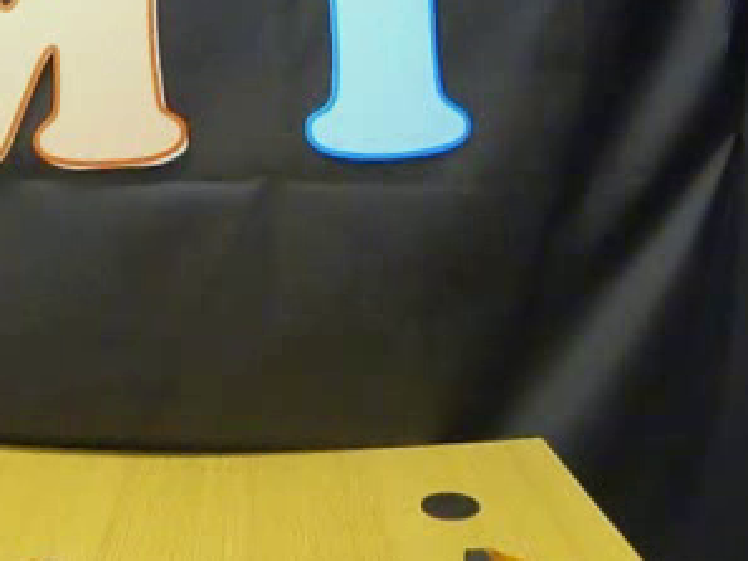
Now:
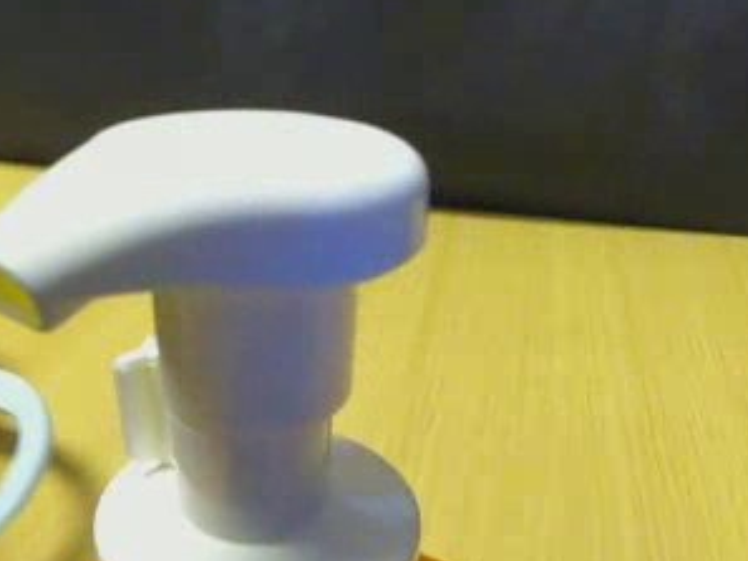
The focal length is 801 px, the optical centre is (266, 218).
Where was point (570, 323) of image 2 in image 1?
[208, 535]
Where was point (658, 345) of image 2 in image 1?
[271, 545]
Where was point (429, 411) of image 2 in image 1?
out of view
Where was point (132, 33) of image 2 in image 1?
out of view
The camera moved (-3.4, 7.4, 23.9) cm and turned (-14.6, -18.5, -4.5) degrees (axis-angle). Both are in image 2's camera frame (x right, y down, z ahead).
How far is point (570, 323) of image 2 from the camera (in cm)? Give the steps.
In image 1: (208, 535)
Lens distortion: too large to triangulate
Depth by eye ~ 47.0 cm
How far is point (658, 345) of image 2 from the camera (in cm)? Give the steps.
In image 1: (271, 545)
Lens distortion: too large to triangulate
Depth by eye ~ 43.8 cm
